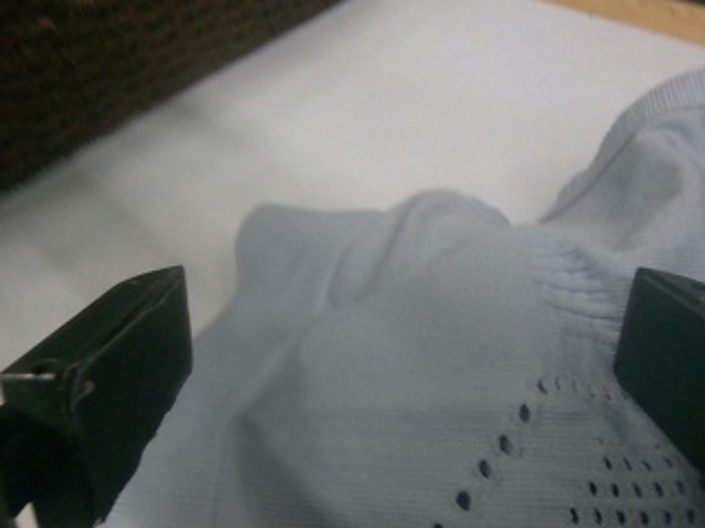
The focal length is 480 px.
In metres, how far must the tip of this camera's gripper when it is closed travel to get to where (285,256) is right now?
0.099

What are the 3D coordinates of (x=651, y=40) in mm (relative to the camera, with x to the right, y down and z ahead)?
(190, -143, 302)

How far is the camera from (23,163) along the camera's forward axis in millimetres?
252

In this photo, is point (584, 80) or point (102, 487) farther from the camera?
point (584, 80)

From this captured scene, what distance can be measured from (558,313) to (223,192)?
0.188 meters

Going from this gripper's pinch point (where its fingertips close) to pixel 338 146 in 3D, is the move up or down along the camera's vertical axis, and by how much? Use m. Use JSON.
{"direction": "up", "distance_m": 0.071}

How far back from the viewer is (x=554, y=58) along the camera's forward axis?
29.7 cm

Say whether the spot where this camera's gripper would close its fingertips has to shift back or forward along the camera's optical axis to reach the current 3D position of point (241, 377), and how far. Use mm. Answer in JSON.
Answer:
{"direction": "forward", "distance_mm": 54}

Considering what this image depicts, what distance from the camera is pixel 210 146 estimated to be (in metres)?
0.269

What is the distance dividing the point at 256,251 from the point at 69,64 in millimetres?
147

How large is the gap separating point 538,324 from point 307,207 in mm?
154

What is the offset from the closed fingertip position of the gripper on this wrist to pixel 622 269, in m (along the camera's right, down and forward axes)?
(0.048, -0.005, -0.012)

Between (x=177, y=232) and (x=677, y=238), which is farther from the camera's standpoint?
(x=177, y=232)

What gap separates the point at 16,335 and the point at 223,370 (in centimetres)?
10.4

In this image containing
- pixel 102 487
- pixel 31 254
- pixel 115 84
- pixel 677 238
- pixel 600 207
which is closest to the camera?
pixel 102 487

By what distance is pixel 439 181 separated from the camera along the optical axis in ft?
0.786

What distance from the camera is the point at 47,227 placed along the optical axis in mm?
240

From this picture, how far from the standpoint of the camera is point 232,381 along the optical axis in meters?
0.166

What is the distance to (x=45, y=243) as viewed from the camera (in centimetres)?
23.4

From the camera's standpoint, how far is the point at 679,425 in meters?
0.075

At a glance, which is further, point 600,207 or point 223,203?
point 223,203

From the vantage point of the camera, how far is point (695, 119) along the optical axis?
4.45 inches

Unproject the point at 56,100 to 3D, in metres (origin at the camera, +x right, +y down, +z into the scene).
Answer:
(-0.154, -0.086, 0.248)

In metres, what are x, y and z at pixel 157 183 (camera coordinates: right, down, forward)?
(-0.103, -0.043, 0.253)

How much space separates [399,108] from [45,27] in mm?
183

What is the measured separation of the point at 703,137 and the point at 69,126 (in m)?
0.283

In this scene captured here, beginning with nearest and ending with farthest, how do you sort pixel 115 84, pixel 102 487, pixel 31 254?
1. pixel 102 487
2. pixel 31 254
3. pixel 115 84
